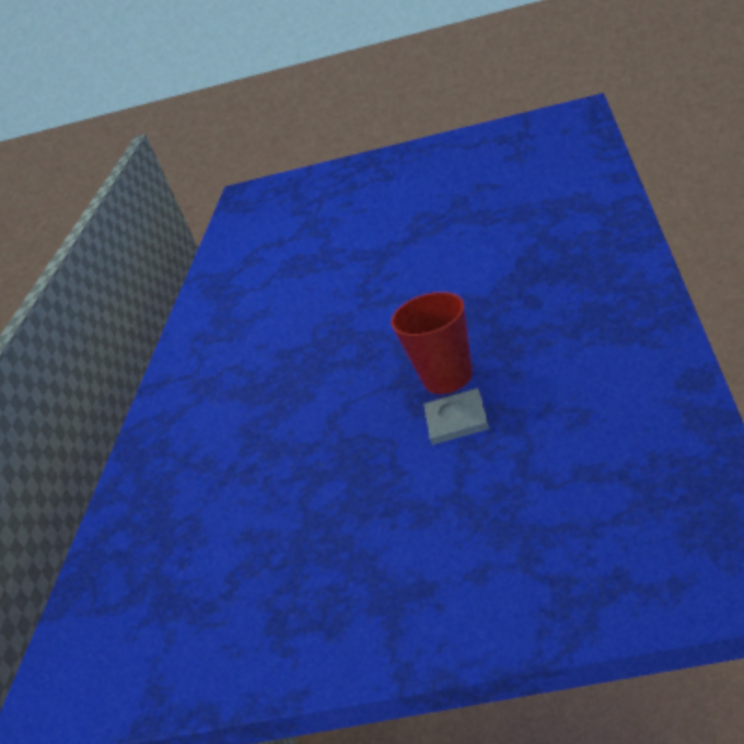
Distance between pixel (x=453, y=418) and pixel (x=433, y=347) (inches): 3
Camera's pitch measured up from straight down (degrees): 57
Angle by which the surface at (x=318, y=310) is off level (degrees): 0
